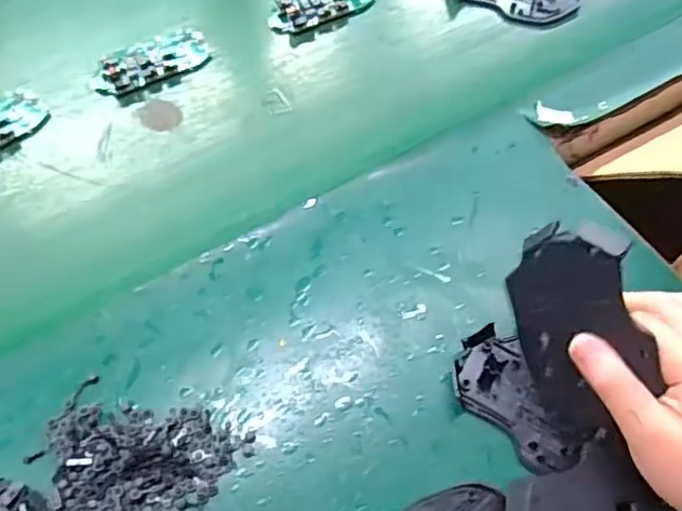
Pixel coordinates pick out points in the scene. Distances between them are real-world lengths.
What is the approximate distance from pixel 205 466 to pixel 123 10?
0.46 metres

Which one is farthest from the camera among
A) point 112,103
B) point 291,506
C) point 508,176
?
point 112,103

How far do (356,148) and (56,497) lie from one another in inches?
12.13

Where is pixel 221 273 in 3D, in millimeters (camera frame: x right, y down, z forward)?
(-82, 13, 418)

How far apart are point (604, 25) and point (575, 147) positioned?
0.439 ft

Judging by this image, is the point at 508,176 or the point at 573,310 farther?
the point at 508,176

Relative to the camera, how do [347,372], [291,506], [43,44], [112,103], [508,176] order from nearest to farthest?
[291,506] → [347,372] → [508,176] → [112,103] → [43,44]

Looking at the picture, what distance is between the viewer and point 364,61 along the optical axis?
21.05 inches

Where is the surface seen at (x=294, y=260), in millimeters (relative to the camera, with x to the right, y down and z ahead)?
(-32, 5, 422)

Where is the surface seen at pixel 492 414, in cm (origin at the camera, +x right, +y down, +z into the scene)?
(9.1, 9.7, 37.0)

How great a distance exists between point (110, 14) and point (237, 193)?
288 millimetres

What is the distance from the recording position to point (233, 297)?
408 mm

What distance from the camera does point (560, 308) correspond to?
350 millimetres

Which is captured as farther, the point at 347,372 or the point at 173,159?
the point at 173,159

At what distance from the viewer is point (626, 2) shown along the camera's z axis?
0.59 metres

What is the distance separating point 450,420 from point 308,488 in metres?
0.09

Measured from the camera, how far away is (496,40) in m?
0.55

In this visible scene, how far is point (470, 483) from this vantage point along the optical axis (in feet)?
1.14

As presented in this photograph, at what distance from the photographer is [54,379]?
370mm

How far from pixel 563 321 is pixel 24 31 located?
1.745 ft

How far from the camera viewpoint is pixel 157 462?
0.34 meters

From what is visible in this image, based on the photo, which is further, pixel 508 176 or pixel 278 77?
pixel 278 77

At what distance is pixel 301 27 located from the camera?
1.802 ft
